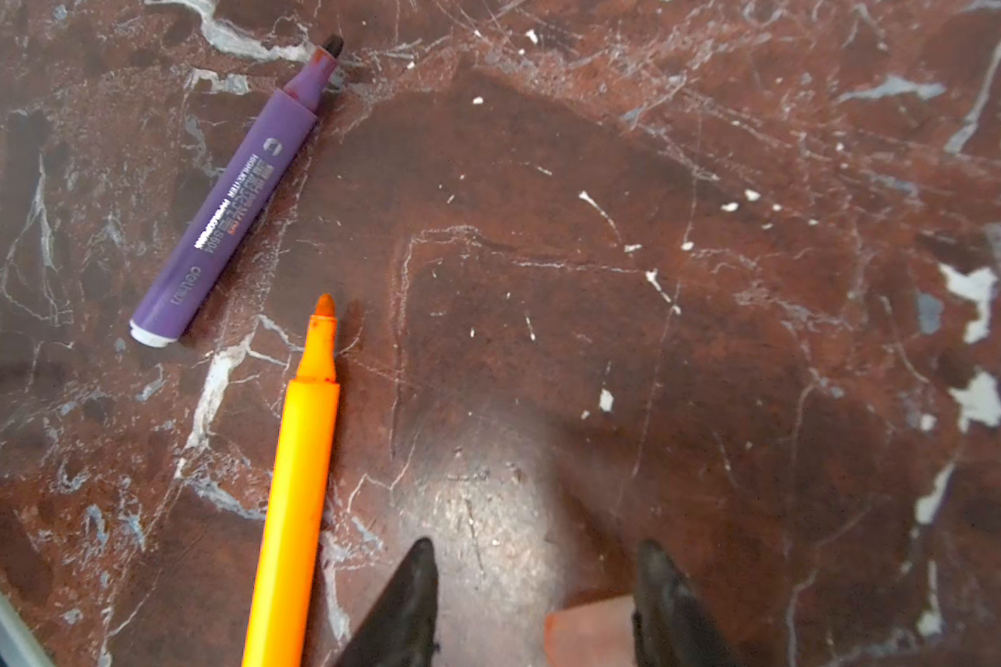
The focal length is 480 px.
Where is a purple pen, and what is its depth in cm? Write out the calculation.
Position in the image: (239, 196)
Edge pixels: (145, 343), (339, 37)
Apparent size = sqrt((339 - 145)**2 + (343 - 37)**2) = 362 px
Real size ~ 12.3 cm
Depth = focal length * real size / apparent size = 480 * 12.3 / 362 = 16.3 cm
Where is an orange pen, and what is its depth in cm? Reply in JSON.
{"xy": [276, 618], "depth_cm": 13.6}
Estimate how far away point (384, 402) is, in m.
0.15
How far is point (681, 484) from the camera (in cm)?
12.1
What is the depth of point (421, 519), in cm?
14.1
